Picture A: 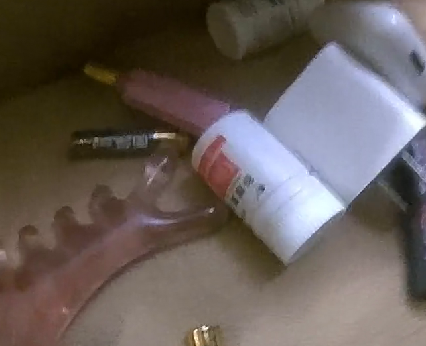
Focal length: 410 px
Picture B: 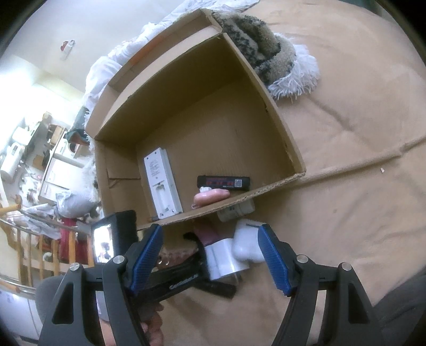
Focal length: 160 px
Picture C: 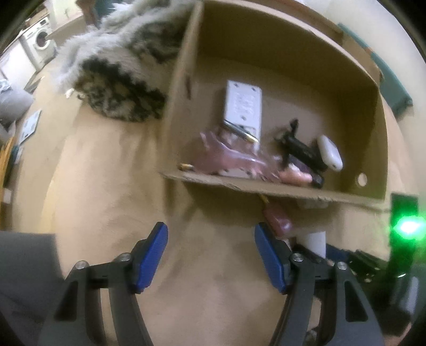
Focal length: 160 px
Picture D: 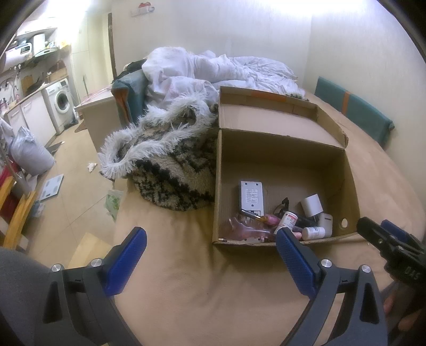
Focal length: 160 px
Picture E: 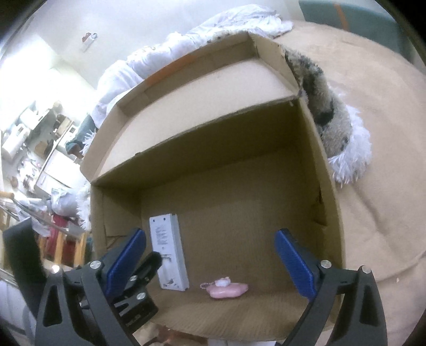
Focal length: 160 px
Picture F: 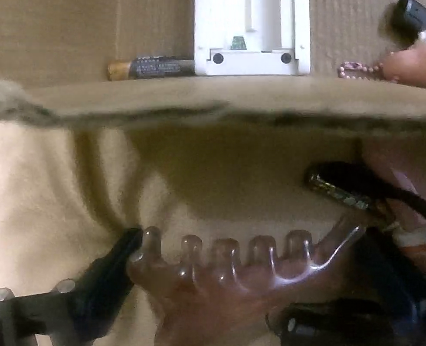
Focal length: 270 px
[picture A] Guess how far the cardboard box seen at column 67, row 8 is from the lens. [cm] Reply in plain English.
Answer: The cardboard box seen at column 67, row 8 lies at roughly 11.1 centimeters from the camera.
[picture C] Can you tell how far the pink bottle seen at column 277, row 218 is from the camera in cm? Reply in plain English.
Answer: The pink bottle seen at column 277, row 218 has a depth from the camera of 18.1 centimeters.
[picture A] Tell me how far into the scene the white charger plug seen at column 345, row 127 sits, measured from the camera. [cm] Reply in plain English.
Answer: The distance between the lens and the white charger plug seen at column 345, row 127 is 12.0 centimeters.
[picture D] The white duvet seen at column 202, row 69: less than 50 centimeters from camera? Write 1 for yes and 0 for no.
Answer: 0
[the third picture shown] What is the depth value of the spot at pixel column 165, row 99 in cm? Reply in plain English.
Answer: The camera sees the spot at pixel column 165, row 99 at a depth of 18.2 centimeters.
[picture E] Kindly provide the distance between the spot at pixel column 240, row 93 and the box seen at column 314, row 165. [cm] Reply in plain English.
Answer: A straight line from the spot at pixel column 240, row 93 to the box seen at column 314, row 165 would be 8.8 centimeters long.
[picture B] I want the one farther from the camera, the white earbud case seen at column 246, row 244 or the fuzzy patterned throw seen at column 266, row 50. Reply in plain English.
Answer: Between the white earbud case seen at column 246, row 244 and the fuzzy patterned throw seen at column 266, row 50, the greater distance from the camera belongs to the fuzzy patterned throw.
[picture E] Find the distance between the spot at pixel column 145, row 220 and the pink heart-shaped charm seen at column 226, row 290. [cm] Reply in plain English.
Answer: The direct distance between the spot at pixel column 145, row 220 and the pink heart-shaped charm seen at column 226, row 290 works out to 18.4 centimeters.
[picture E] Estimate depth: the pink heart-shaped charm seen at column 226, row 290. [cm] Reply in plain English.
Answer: The pink heart-shaped charm seen at column 226, row 290 appears at a camera distance of 17.0 centimeters.
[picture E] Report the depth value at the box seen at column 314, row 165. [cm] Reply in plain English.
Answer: The box seen at column 314, row 165 has a depth from the camera of 11.0 centimeters.
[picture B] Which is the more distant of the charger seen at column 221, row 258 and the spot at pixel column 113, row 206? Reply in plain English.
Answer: As for the charger seen at column 221, row 258 and the spot at pixel column 113, row 206, the farther away is the spot at pixel column 113, row 206.
